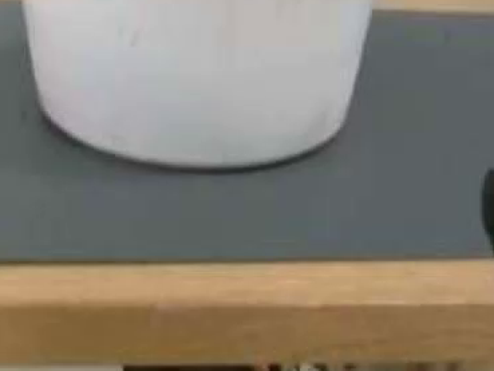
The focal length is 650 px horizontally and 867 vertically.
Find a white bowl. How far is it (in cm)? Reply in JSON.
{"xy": [200, 10], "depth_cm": 31.3}
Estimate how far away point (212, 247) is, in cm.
30.5
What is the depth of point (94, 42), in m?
0.328
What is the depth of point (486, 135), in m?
0.418
